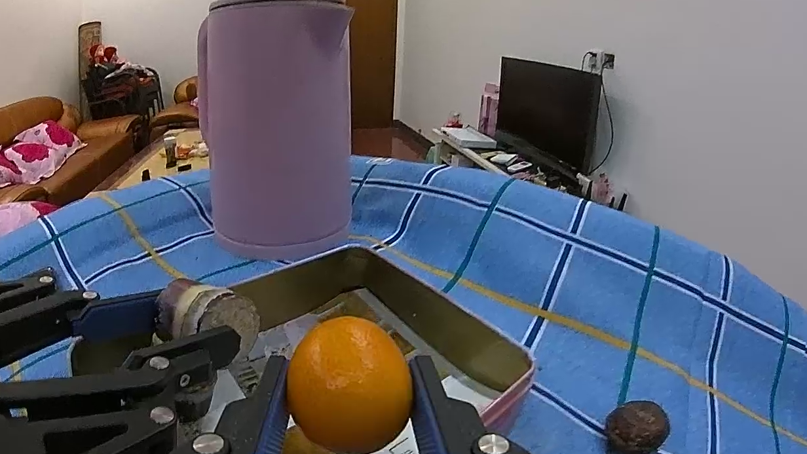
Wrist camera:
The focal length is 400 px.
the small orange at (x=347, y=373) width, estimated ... 4 centimeters
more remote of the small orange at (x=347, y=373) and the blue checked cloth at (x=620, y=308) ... The blue checked cloth
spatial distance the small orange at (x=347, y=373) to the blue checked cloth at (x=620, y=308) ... 26 centimeters
